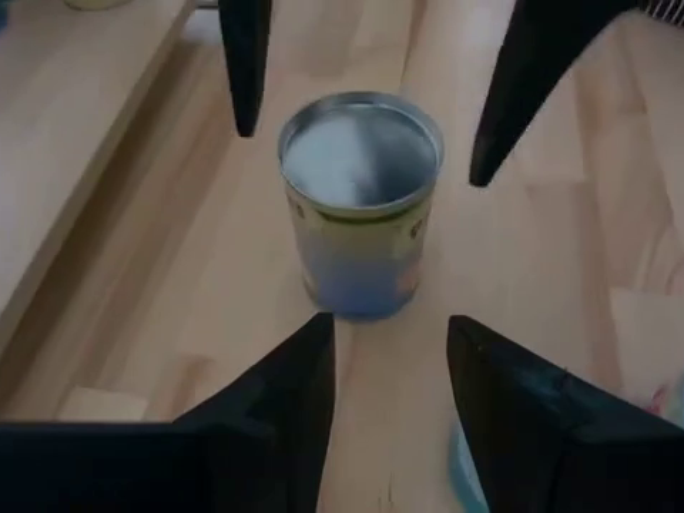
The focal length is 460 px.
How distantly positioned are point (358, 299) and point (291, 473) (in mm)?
169

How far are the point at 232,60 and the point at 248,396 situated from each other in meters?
0.113

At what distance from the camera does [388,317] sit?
0.251 meters

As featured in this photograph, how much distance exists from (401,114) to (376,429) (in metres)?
0.144

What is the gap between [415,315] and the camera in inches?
9.89

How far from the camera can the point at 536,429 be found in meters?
0.065

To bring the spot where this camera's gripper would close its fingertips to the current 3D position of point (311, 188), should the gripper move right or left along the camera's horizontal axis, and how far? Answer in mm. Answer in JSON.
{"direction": "left", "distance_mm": 25}

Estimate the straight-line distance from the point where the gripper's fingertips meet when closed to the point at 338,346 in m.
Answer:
0.138

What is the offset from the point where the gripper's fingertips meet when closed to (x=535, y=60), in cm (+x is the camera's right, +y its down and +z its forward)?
(4.5, -8.0, 3.0)

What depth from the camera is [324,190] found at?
173mm

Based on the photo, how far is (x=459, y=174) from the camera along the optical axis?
1.008ft

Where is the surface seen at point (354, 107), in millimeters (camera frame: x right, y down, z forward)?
(5, -61, 191)

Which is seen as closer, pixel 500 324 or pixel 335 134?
pixel 335 134

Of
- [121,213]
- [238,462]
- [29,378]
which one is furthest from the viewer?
[121,213]

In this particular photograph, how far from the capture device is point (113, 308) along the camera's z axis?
261 mm

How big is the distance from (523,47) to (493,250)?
5.85 inches

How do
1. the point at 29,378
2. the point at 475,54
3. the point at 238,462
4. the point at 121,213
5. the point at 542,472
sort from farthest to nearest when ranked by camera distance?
the point at 475,54
the point at 121,213
the point at 29,378
the point at 542,472
the point at 238,462

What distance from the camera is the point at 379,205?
0.557 ft

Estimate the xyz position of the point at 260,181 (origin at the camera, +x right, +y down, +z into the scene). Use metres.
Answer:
(-0.054, -0.050, 0.311)

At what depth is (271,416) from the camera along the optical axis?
2.37 inches

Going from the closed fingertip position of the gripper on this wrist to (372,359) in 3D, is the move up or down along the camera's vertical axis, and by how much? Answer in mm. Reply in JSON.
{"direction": "down", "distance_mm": 33}

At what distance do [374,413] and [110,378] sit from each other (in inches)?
5.34

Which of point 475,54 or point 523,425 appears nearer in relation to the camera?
point 523,425

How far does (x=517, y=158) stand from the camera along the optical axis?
12.34 inches

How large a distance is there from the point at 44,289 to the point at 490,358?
0.896 feet

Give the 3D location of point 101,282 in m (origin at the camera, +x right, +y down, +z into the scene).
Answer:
(-0.139, 0.015, 0.270)
